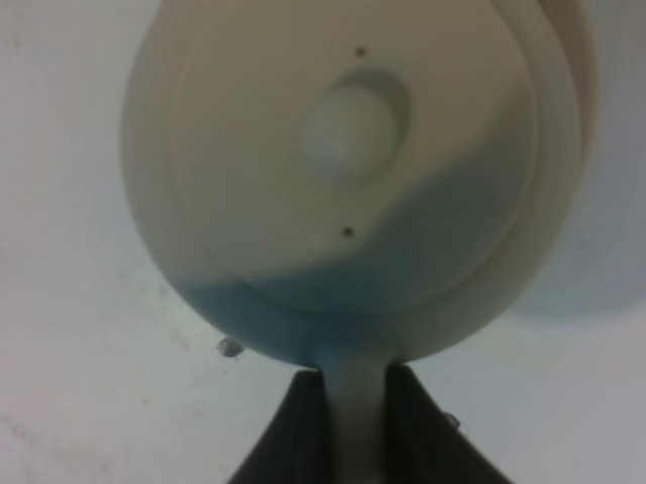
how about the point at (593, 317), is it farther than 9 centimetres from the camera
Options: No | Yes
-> Yes
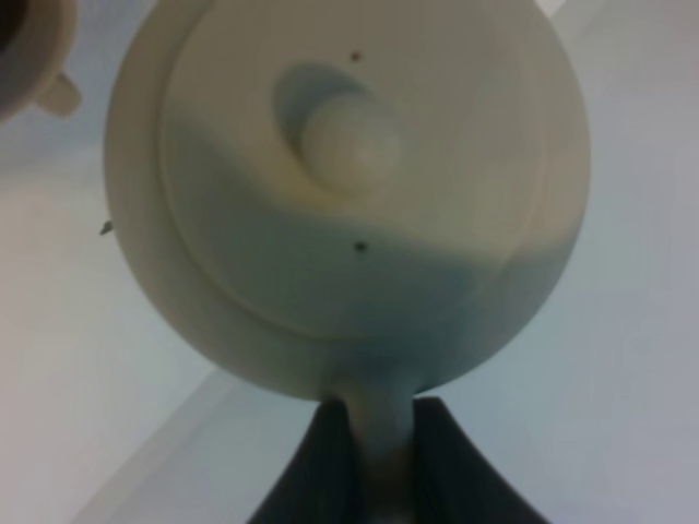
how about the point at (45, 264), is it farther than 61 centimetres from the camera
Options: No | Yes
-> No
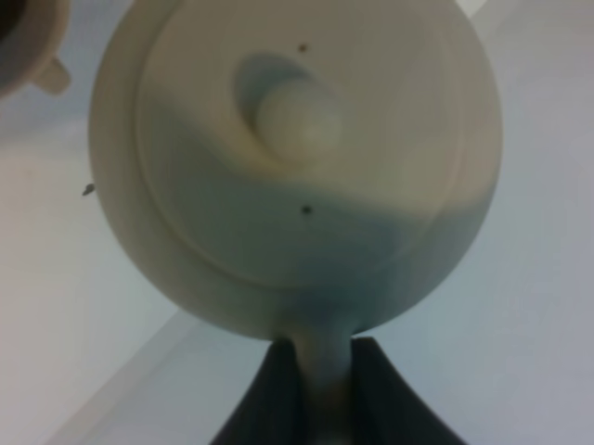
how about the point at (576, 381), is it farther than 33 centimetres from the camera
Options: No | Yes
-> Yes
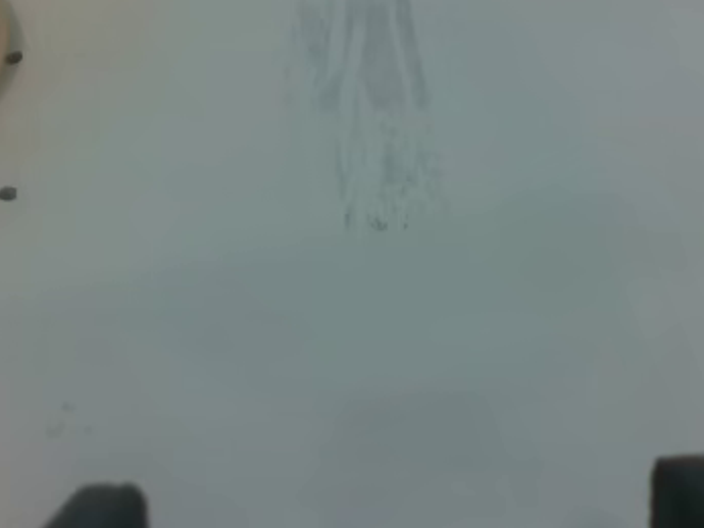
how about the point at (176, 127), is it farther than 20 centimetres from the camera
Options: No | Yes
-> Yes
